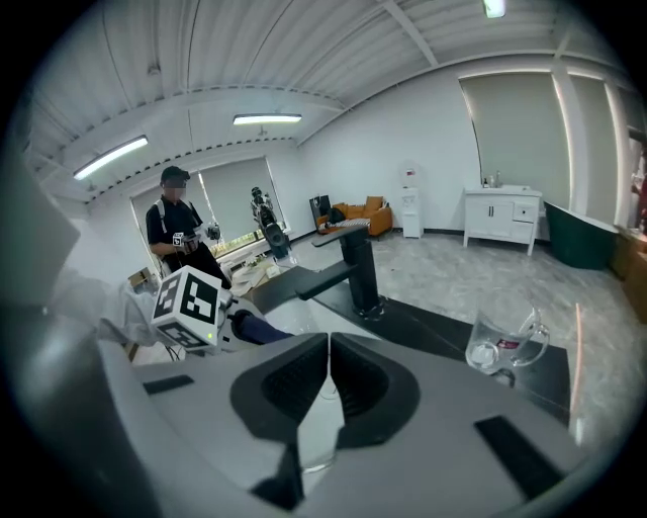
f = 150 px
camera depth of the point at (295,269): 2 feet
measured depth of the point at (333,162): 11 feet
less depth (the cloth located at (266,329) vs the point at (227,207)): the cloth located at (266,329)
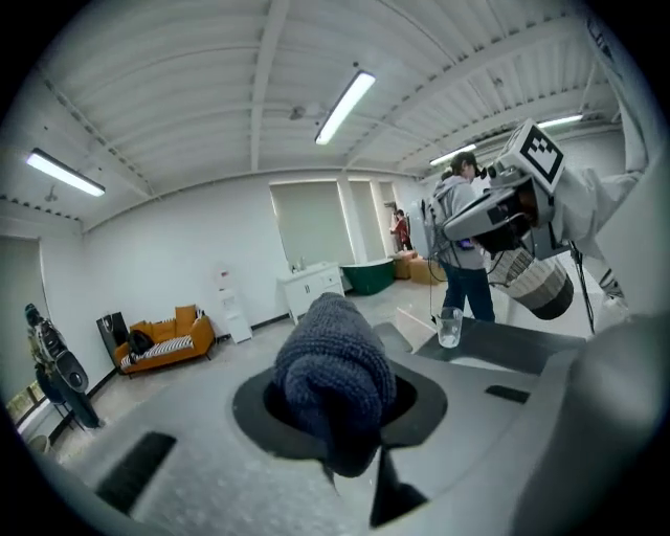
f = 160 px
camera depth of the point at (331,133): 6 feet
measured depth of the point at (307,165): 9 feet
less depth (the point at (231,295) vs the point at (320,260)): the point at (231,295)
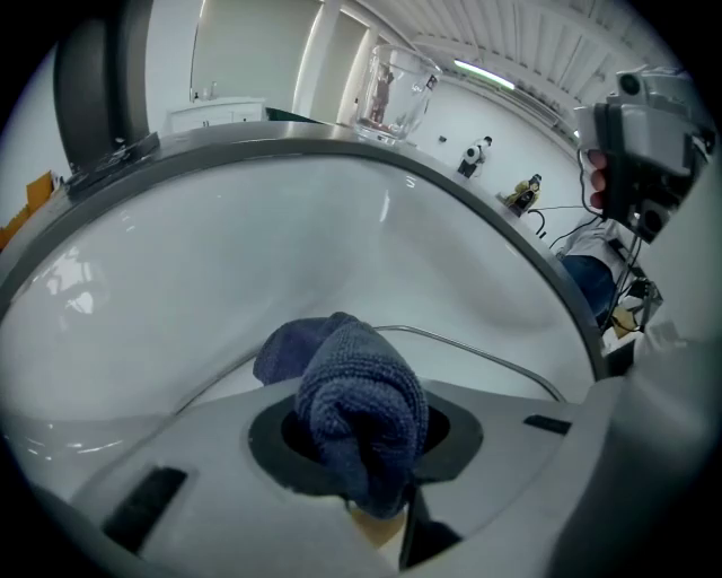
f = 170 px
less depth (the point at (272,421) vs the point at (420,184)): the point at (272,421)
